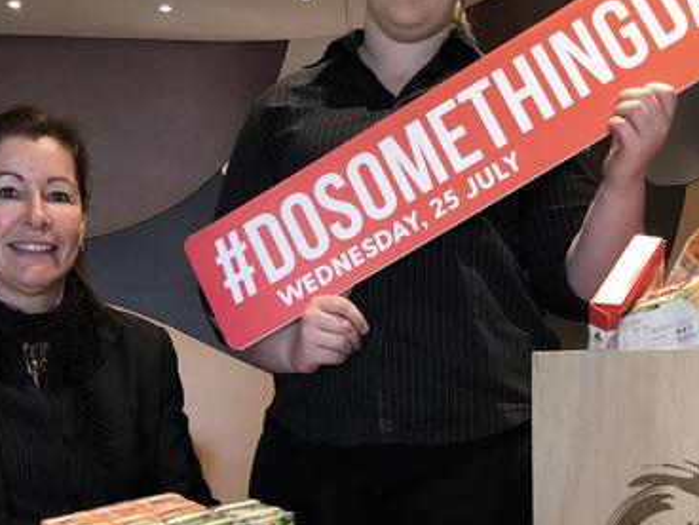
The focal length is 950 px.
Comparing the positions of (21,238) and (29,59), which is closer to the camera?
(21,238)

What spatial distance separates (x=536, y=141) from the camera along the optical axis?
4.07ft

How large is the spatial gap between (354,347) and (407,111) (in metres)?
0.32

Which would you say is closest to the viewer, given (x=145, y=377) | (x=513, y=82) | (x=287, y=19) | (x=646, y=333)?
(x=646, y=333)

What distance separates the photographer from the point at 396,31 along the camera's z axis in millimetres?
1339

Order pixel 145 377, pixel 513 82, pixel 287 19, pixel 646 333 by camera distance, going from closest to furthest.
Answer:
pixel 646 333, pixel 513 82, pixel 145 377, pixel 287 19

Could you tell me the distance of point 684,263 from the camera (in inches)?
43.3

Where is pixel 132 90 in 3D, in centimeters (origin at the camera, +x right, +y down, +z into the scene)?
(-135, -107, 597)

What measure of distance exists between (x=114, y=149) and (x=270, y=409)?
4.87 m

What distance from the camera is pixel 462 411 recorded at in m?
1.23

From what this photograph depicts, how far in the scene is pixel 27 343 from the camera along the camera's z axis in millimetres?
1440

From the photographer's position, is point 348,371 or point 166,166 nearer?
point 348,371

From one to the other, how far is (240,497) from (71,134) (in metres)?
4.56

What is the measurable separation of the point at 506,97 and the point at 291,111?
12.6 inches

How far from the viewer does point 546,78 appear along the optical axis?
1239 mm

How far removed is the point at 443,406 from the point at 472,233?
24cm

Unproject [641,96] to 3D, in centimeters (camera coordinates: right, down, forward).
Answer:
(36, -21, 118)

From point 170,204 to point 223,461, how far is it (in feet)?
5.37

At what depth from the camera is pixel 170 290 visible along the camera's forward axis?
589cm

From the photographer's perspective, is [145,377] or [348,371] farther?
[145,377]

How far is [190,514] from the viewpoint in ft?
3.56

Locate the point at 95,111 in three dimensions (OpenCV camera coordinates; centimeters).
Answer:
(-157, -93, 595)

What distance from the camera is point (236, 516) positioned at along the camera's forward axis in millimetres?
1014
